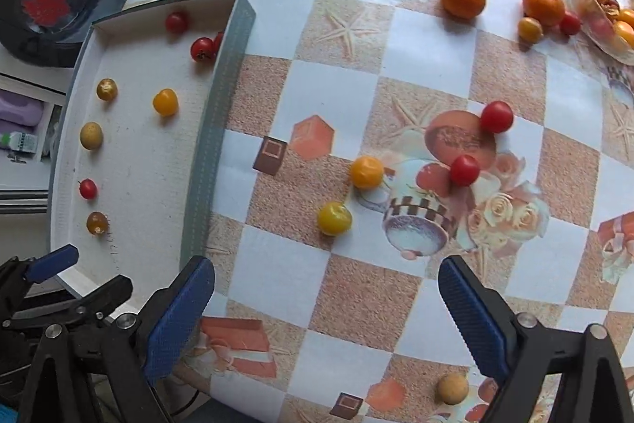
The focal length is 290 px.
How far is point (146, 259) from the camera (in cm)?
21.5
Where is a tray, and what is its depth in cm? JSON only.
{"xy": [154, 168], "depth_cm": 21.9}
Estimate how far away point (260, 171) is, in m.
0.21
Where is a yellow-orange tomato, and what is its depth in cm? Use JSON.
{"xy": [365, 172], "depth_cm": 17.8}
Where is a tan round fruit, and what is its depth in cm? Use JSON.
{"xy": [90, 135], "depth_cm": 21.4}
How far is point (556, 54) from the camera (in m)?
0.17
